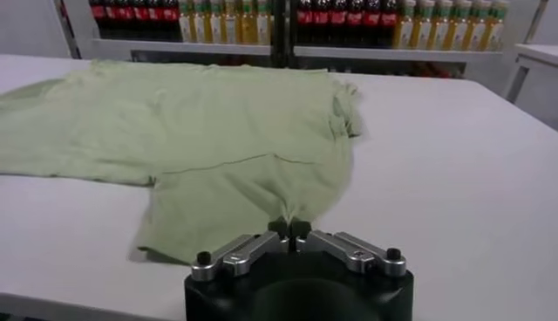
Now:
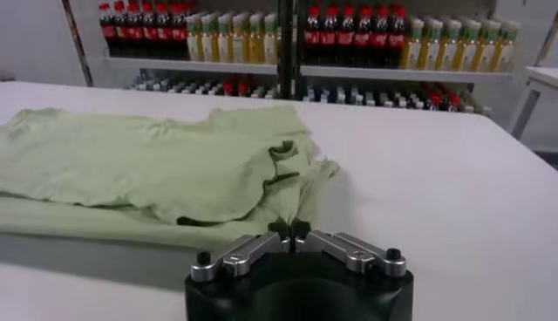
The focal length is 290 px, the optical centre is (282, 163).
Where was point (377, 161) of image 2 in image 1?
[370, 120]
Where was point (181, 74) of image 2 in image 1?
[173, 57]
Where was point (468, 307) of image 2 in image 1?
[453, 230]
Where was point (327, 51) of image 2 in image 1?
[320, 31]
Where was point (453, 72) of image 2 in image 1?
[445, 52]
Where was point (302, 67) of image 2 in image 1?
[295, 47]
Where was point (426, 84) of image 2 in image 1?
[418, 64]
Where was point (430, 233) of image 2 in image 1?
[419, 175]
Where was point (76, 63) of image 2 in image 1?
[64, 46]
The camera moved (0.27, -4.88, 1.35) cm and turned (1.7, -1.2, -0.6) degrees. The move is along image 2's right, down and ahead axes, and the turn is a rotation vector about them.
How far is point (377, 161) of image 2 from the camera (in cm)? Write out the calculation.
Same point in image 1: (370, 120)
Lens distortion: small
Without the rotation = (370, 120) rotated by (-1.7, 1.2, 0.6) degrees = (377, 129)
Parallax in y = 129 − 161 = -32 px
Pixels from centre = 129 − 163 = -34 px
Depth = (focal length × move down − pixels from centre × move ahead) ÷ parallax = (290 × (-4.88) − (-34) × 1.35) ÷ (-32) = (-1415.2 − (-45.9)) ÷ (-32) = -1369.3 ÷ (-32) = 42.8 cm
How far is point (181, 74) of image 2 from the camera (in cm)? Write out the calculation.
Same point in image 1: (173, 57)
Lens distortion: small
Without the rotation = (173, 57) rotated by (-1.7, 1.2, 0.6) degrees = (182, 66)
Parallax in y = 66 − 74 = -8 px, too small to triangulate
Depth ≈ 165.4 cm
